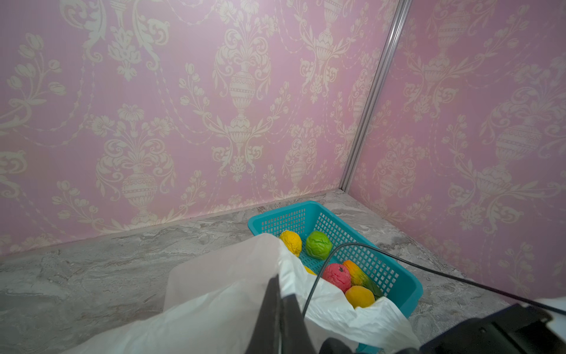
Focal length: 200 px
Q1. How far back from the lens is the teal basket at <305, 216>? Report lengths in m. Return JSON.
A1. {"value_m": 0.649}

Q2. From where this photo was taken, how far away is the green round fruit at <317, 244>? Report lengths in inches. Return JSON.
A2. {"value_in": 21.9}

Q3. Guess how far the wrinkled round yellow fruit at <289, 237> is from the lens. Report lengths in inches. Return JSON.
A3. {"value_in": 21.4}

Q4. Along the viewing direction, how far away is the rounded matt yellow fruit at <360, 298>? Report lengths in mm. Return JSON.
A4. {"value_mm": 424}

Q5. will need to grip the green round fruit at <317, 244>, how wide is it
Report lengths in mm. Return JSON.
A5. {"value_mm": 72}

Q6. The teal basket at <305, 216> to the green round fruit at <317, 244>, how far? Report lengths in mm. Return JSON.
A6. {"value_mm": 109}

